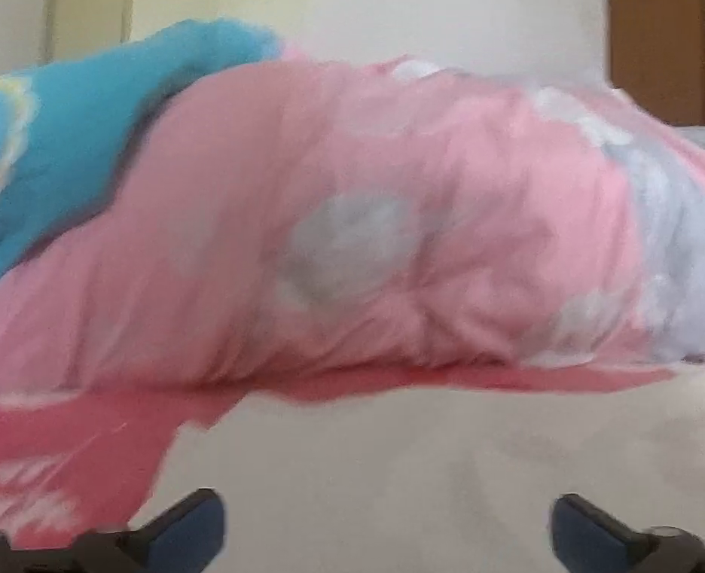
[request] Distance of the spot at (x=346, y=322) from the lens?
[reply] 43.5 centimeters
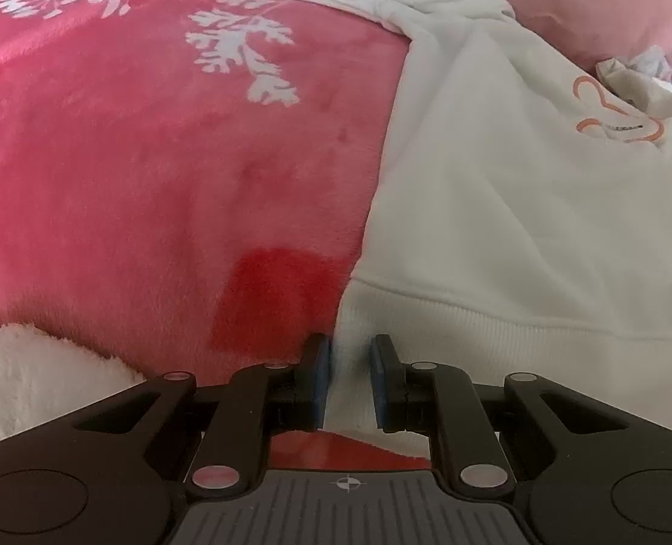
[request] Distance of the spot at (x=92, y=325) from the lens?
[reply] 14.7 centimeters
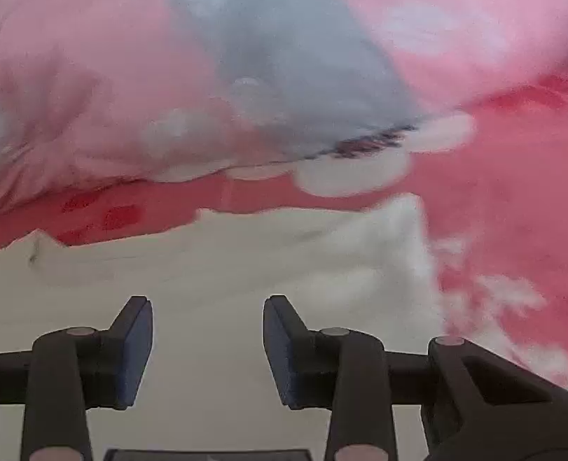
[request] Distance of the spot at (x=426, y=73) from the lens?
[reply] 42.8 centimeters
